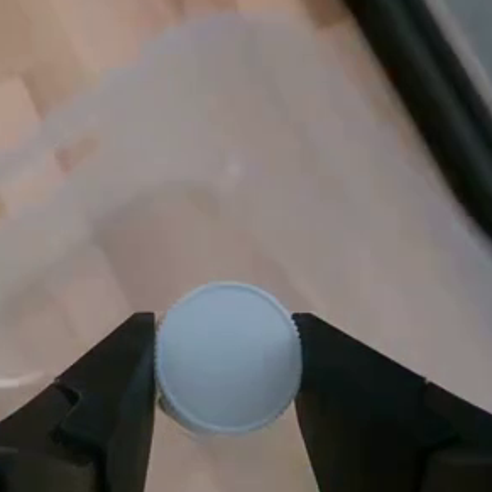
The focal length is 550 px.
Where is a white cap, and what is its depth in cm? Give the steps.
Position in the image: (227, 344)
Edge pixels: (229, 283), (229, 433)
Size in pixels = 433 − 283 = 150 px
True size ≈ 2.5 cm
Distance = focal length × true size / size in pixels = 550 × 2.5 / 150 = 9.2 cm
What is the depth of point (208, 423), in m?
0.09
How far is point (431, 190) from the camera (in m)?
0.22
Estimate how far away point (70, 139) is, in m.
0.20
